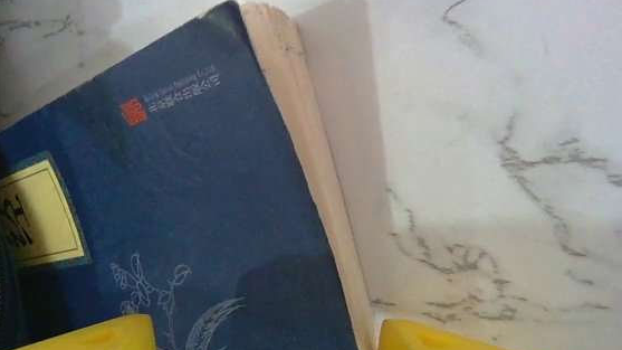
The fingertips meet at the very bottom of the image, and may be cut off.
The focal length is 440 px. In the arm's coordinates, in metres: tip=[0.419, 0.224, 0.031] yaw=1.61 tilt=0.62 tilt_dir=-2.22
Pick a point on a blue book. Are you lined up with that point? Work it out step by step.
Blue book: at (210, 235)
Where the gripper would land if lowered vertically: (279, 330)
Error right in the picture ≈ -0.017 m
Error up in the picture ≈ 0.021 m
Picture right, in the arm's axes = (cos(yaw), sin(yaw)) = (cos(1.61), sin(1.61)) = (-0.039, 0.999)
Picture up, in the arm's axes = (-sin(yaw), cos(yaw)) = (-0.999, -0.039)
Move = error right · picture right + error up · picture up = -0.017 · (-0.039, 0.999) + 0.021 · (-0.999, -0.039) = (-0.020, -0.018) m
Goal = tip + move = (0.419, 0.224) + (-0.020, -0.018) = (0.399, 0.206) m
Length of the move = √((-0.020)² + (-0.018)²) = 0.027 m
Lined up (within 0.02 m)? 0.027 ≥ 0.02, so no
